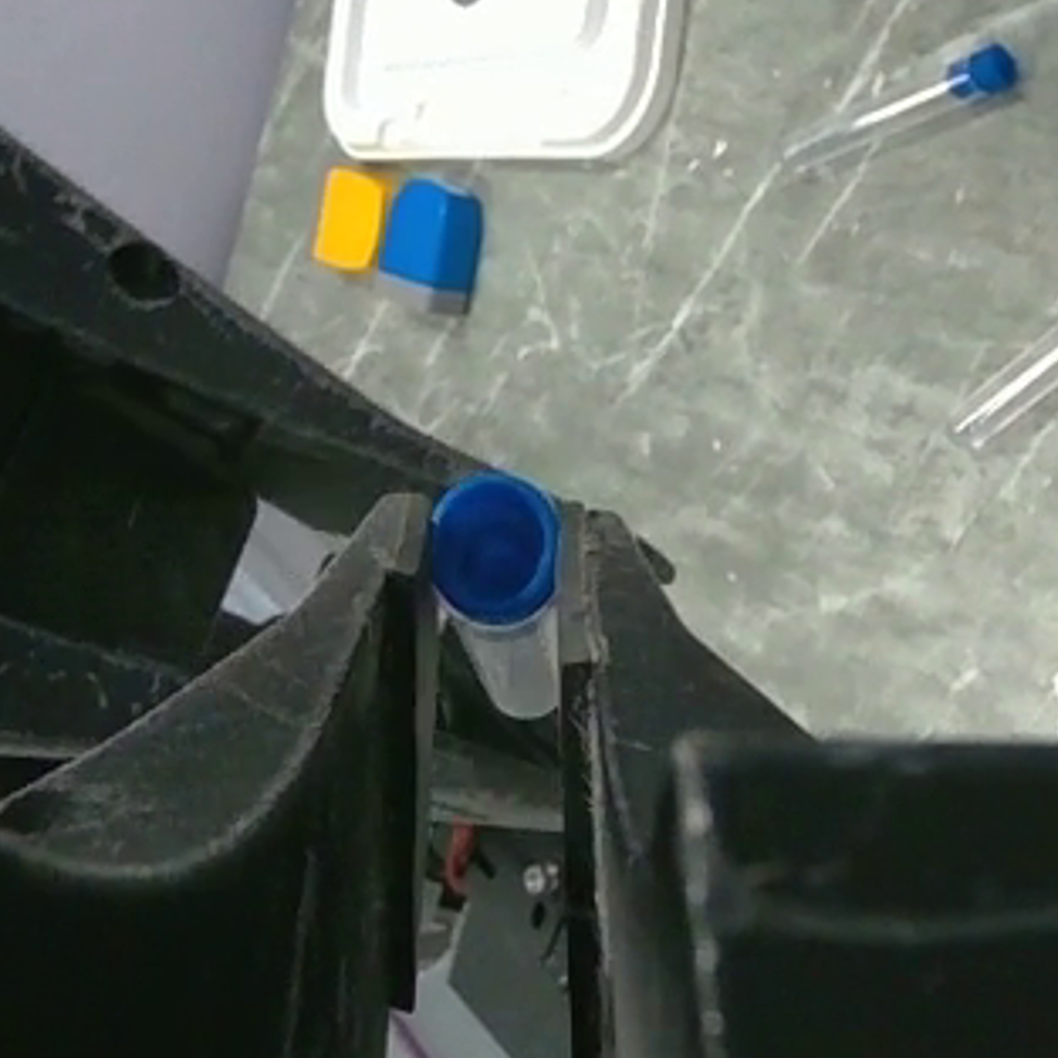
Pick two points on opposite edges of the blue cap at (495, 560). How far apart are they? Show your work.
Actual size: about 1.4 cm
Endpoints: (495, 474), (495, 623)
Size in the image = 623 - 474 = 149 px
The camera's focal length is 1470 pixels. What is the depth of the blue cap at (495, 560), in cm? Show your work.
Depth = focal length * actual size / size in the image = 1470 * 1.4 / 149 = 13.8 cm
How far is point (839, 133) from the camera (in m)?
0.47
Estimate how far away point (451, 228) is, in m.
0.60
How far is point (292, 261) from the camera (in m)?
0.72
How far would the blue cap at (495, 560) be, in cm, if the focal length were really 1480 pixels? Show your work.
Depth = focal length * actual size / size in the image = 1480 * 1.4 / 149 = 13.9 cm
